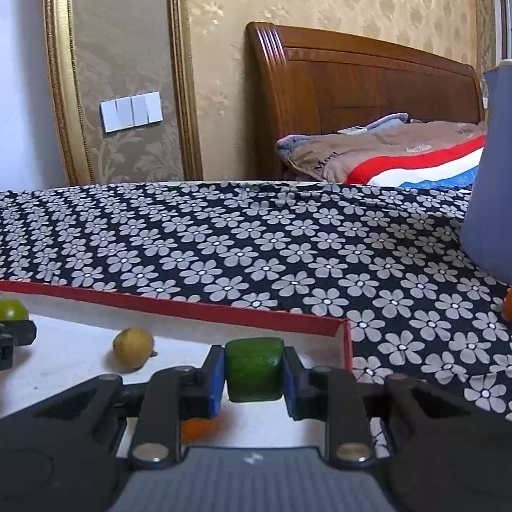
<question>Determine the physical width of the yellow fruit seen at (133,347). (in cm) Reply in plain English.</question>
<answer>The breadth of the yellow fruit seen at (133,347) is about 2.7cm.</answer>
<question>Which of these two is further from the camera: the squashed green fruit seen at (255,370), the flowered tablecloth seen at (217,244)? Reply in plain English.</question>
<answer>Between the flowered tablecloth seen at (217,244) and the squashed green fruit seen at (255,370), the one that lies farther from the camera is the flowered tablecloth.</answer>
<question>Using depth, how far is the squashed green fruit seen at (255,370) from the yellow fruit seen at (133,347)? (in cm) Reply in plain English.</question>
<answer>From the squashed green fruit seen at (255,370) to the yellow fruit seen at (133,347) it is 12.3cm.</answer>
<question>How far is the yellow fruit seen at (133,347) from where the picture was taken? (in cm) Reply in plain English.</question>
<answer>The camera is separated from the yellow fruit seen at (133,347) by 21.8cm.</answer>
